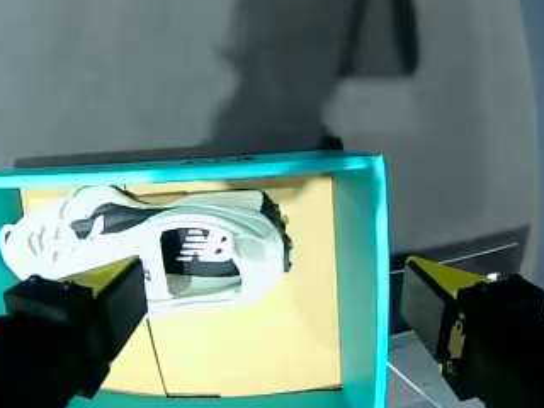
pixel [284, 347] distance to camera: 39 centimetres
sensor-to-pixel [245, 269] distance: 27 centimetres
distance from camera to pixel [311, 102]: 35 centimetres
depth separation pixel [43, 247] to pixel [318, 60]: 5 centimetres
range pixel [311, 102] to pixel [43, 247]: 30 centimetres
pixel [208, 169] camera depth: 21 centimetres
